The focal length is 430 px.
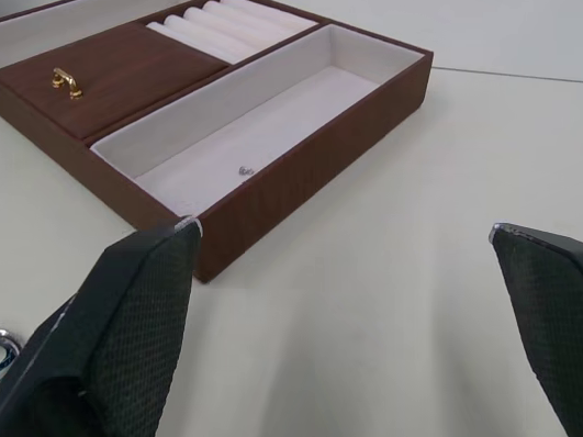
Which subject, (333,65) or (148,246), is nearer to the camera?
(148,246)

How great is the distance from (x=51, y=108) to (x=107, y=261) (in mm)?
134

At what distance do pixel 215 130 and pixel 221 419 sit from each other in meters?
0.130

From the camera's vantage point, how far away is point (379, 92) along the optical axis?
176mm

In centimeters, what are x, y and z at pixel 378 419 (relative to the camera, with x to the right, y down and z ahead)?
(2.3, 5.3, 11.5)

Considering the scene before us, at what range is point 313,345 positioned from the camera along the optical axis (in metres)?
0.130

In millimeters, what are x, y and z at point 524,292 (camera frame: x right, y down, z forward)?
(49, 15, 87)

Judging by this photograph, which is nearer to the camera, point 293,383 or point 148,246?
point 148,246

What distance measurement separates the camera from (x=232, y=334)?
13.4 cm

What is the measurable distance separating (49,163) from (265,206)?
111 mm

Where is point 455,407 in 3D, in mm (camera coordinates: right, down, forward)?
(44, 51, 115)

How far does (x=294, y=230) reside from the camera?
16.3 cm

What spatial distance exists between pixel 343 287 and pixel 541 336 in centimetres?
7.0

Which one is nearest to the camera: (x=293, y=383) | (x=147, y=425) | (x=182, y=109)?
(x=147, y=425)

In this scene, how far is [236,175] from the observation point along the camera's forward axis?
18.4 centimetres

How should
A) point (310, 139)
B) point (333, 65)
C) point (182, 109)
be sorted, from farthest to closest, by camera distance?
1. point (333, 65)
2. point (182, 109)
3. point (310, 139)

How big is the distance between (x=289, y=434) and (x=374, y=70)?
0.607 ft

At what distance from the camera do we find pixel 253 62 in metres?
0.199

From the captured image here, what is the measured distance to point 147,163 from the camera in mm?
181

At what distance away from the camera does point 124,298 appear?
2.59 inches

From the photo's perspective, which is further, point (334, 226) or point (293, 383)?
point (334, 226)

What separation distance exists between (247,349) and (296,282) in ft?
0.092

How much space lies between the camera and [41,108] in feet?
0.579
